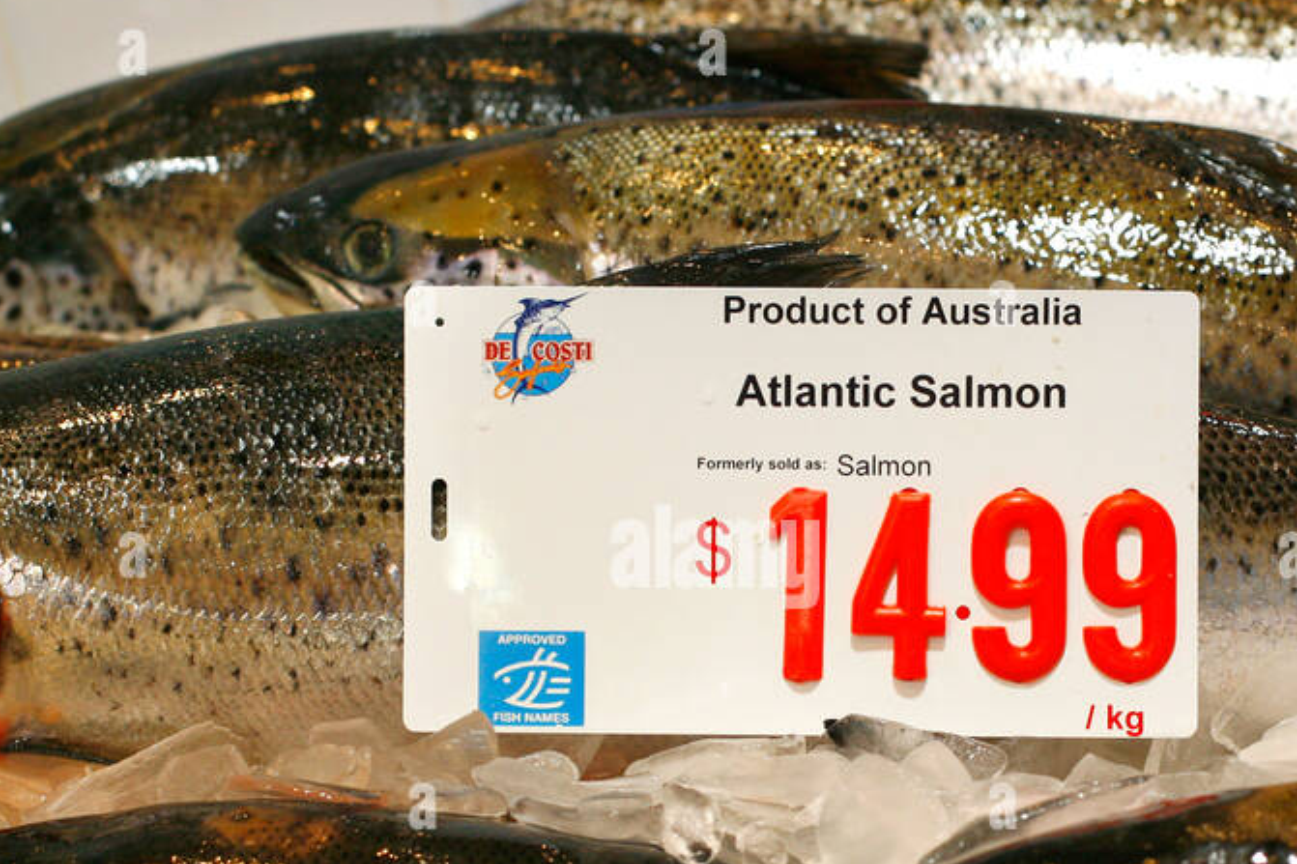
The overall length of the white price label at 801,515 works out to 187 mm.
The segment joining the whole salmon fish at 1098,217 and the white price label at 801,515 has a length of 128 mm.
